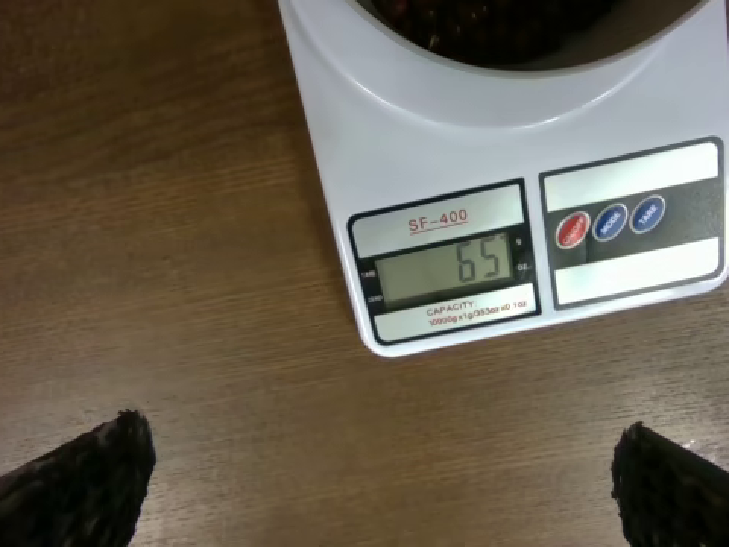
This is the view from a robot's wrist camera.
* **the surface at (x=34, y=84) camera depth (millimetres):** 212
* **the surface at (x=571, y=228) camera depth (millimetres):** 185
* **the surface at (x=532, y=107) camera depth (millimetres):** 169
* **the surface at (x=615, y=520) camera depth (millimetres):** 226
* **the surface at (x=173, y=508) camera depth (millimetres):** 244
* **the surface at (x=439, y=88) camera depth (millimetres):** 167
